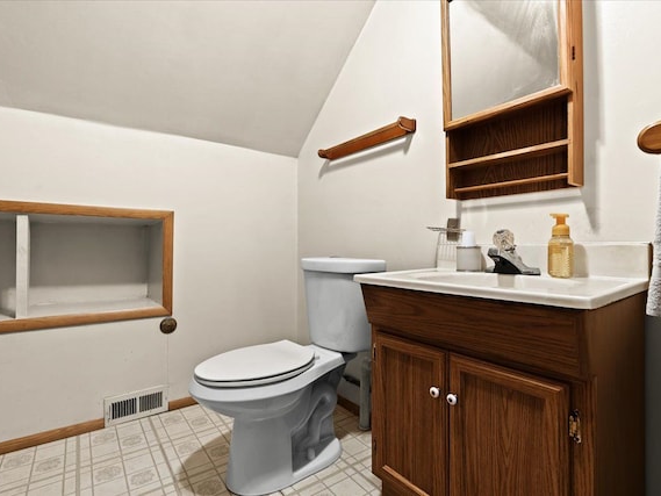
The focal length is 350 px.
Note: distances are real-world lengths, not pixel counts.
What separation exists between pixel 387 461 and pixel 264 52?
191 centimetres

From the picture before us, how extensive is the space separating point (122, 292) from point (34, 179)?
0.79m

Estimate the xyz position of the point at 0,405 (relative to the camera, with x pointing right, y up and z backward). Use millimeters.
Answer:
(-1425, -682, -1454)

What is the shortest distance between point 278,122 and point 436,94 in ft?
3.27

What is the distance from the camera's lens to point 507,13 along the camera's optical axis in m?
1.27

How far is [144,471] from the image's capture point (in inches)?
53.1

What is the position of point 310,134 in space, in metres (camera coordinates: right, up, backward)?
(-0.13, 0.74, -2.26)

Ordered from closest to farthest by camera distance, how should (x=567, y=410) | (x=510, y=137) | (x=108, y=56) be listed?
1. (x=567, y=410)
2. (x=510, y=137)
3. (x=108, y=56)

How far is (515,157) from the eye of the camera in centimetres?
122

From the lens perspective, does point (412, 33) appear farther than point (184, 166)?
No

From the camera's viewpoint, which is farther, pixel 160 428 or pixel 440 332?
pixel 160 428

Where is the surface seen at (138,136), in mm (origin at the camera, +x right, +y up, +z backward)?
(-1010, 586, -1800)

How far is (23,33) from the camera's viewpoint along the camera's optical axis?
1364 mm

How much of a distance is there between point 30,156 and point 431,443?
1990mm

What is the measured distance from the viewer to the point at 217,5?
1.58 m

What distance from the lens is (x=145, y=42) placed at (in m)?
1.57

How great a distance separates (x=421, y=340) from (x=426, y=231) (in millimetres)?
635

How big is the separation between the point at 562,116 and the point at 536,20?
342mm

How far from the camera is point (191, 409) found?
1887mm

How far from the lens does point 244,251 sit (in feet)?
7.05

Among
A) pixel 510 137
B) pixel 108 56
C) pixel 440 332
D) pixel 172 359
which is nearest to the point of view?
pixel 440 332

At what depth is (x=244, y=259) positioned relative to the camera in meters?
2.15

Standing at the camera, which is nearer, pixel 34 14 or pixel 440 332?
pixel 440 332
